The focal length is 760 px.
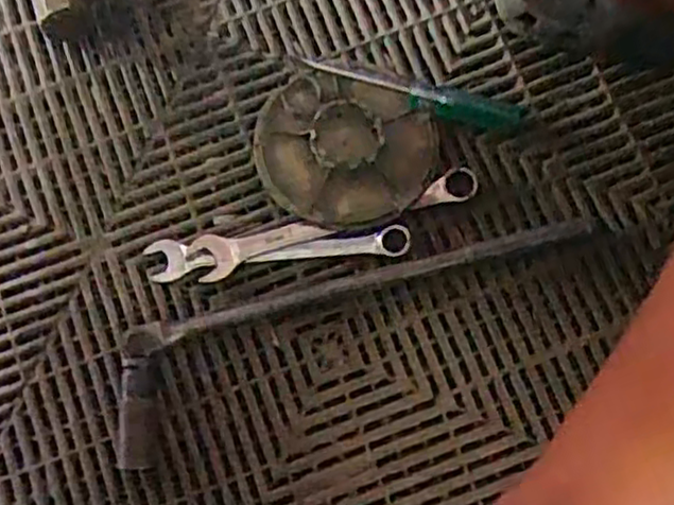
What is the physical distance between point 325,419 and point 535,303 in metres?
0.181

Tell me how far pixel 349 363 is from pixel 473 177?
172 millimetres

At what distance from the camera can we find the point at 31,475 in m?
0.561

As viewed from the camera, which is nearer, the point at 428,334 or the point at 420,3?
the point at 428,334

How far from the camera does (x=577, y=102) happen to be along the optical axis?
608 mm

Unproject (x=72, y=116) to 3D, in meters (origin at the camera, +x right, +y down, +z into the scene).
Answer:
(-0.215, -0.111, 0.616)

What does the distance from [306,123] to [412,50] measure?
113 mm

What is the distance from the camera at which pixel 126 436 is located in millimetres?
539

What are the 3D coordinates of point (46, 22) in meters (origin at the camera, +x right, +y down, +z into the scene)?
(-0.230, -0.182, 0.598)

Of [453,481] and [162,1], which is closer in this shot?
[453,481]

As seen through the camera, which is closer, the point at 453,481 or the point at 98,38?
the point at 453,481

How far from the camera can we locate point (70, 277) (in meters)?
0.592

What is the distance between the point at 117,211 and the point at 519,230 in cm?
31.6

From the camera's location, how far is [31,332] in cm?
58.4

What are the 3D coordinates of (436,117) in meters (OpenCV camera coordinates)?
(0.078, -0.106, 0.596)

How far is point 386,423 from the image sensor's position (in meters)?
0.565

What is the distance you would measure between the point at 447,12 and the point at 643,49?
6.18 inches

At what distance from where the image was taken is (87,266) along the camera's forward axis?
59.3cm

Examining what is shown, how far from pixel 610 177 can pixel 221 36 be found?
33.4 cm

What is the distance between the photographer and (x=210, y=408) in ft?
1.863

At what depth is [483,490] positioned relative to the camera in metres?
0.552
